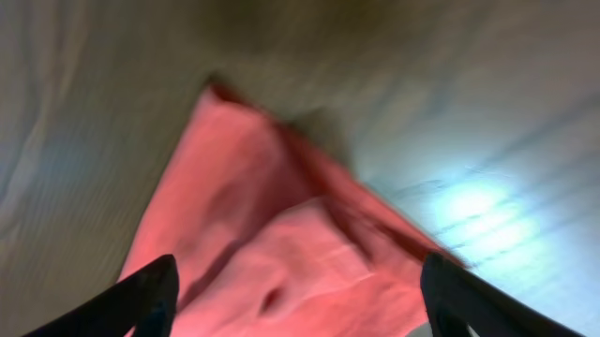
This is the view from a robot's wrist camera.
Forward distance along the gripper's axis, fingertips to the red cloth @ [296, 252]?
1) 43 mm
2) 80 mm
2
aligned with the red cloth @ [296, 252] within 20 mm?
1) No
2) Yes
1
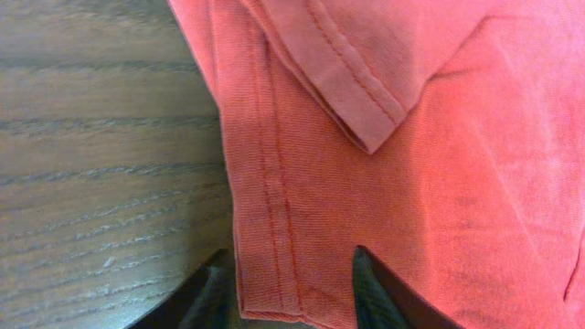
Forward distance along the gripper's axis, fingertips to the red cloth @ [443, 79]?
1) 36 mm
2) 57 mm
1
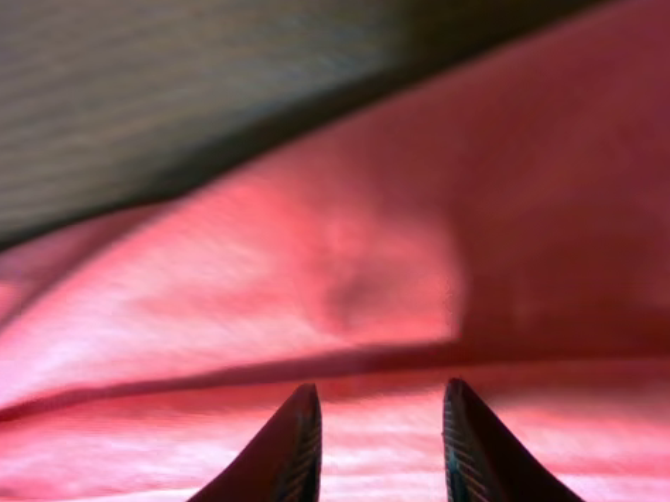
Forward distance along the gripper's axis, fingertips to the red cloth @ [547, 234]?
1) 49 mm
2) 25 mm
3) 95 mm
2
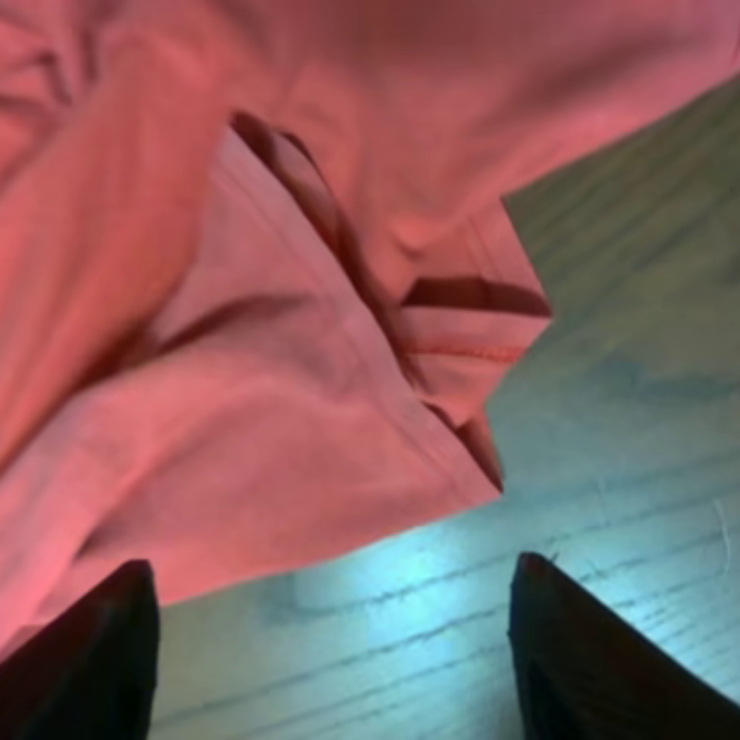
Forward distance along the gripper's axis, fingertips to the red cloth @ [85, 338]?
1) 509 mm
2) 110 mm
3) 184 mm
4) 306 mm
3
